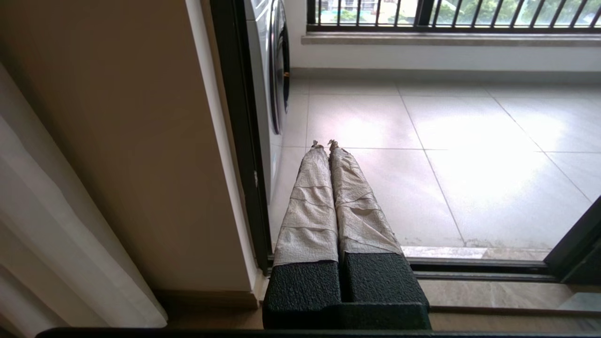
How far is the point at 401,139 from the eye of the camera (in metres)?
1.615

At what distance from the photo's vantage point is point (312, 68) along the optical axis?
7.090 feet

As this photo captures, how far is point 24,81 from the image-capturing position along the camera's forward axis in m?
0.429

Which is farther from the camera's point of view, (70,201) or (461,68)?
(461,68)

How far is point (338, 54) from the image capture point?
208.5 cm

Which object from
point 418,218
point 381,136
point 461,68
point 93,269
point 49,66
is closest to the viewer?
point 49,66

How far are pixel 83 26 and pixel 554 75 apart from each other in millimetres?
2670

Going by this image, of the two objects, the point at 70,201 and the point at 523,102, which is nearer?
the point at 70,201

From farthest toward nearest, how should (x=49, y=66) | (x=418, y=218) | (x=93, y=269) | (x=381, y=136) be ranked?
(x=381, y=136), (x=418, y=218), (x=93, y=269), (x=49, y=66)

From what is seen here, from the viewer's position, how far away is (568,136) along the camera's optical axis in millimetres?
1585

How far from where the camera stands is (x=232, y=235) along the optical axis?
68.8cm

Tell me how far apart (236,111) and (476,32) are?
87.98 inches

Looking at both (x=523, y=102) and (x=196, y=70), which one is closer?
(x=196, y=70)

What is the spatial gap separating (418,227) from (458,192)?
293 mm

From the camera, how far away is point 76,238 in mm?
500

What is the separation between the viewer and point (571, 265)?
3.045 ft

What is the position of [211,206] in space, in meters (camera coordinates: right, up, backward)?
(-0.181, -0.064, -0.619)

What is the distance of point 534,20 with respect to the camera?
204.4 cm

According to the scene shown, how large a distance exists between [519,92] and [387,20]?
3.227ft

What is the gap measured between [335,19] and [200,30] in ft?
6.361

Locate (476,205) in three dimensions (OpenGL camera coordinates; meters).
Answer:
(0.739, -0.129, -1.272)

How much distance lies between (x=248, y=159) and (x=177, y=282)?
41.4 cm

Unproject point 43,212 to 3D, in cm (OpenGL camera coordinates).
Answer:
(-38.1, -5.6, -44.5)
